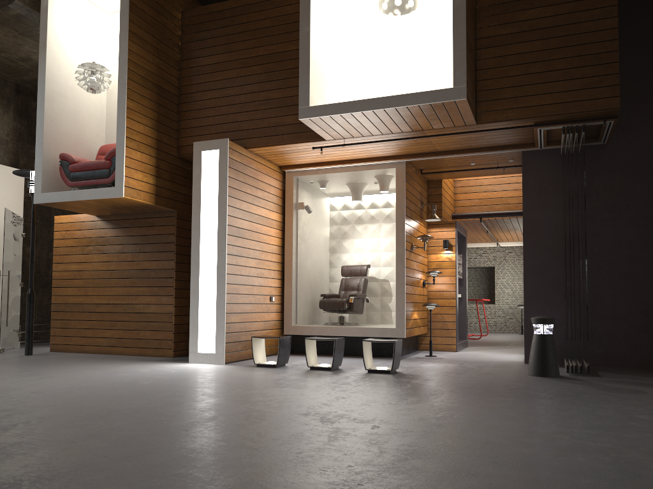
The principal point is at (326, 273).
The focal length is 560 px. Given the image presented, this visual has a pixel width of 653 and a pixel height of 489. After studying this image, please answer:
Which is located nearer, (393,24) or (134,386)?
(134,386)

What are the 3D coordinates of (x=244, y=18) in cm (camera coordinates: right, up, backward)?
(-121, 375, -833)

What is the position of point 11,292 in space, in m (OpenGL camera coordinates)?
(-5.25, -0.33, -9.41)

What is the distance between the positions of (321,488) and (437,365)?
535 centimetres

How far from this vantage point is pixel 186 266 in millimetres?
8789

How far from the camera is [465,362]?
26.4 feet

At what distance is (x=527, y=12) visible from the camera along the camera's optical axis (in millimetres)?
6860

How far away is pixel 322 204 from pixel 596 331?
16.8ft

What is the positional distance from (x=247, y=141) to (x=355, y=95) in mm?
1775

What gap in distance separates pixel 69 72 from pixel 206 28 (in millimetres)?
2169

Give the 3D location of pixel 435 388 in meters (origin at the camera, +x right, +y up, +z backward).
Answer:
(1.07, -1.14, -5.55)

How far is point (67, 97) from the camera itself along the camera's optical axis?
8.49 m

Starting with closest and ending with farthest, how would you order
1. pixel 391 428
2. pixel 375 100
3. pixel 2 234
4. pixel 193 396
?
pixel 391 428
pixel 193 396
pixel 375 100
pixel 2 234

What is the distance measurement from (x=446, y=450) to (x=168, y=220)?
6.53m

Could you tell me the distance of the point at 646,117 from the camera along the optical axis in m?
7.58

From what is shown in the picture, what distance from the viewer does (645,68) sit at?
7622mm

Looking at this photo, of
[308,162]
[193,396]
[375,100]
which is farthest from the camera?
[308,162]

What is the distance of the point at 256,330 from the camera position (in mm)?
8461

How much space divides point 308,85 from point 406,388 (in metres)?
3.79

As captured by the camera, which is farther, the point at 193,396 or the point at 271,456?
the point at 193,396

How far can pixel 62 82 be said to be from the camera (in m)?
8.42

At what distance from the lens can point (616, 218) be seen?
765 cm

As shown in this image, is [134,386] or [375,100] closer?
[134,386]
